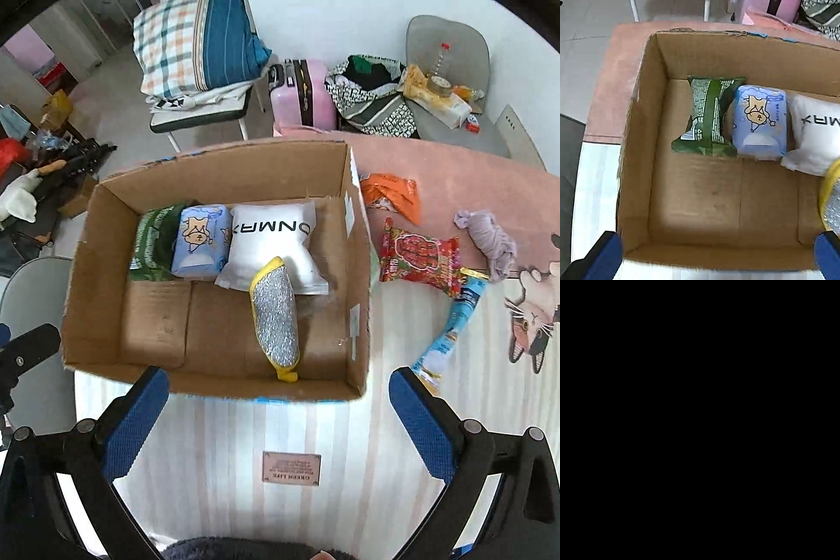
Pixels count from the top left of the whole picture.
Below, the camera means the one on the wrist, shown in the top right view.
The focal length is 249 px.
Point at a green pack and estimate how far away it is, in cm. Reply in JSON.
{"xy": [710, 116], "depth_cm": 29.0}
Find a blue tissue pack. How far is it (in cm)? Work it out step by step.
Position in the image: (761, 126)
Endpoints: (732, 121), (787, 124)
Span in pixels = √((787 - 732)² + (124 - 121)²) = 55 px
Actual span ≈ 7.4 cm
Depth = focal length × actual span / span in pixels = 249 × 7.4 / 55 = 33.5 cm
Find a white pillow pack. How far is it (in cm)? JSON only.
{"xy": [827, 130], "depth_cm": 29.0}
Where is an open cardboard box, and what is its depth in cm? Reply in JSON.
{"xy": [635, 146], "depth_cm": 25.3}
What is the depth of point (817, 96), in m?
0.363
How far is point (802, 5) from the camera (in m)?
0.785
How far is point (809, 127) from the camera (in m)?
0.296
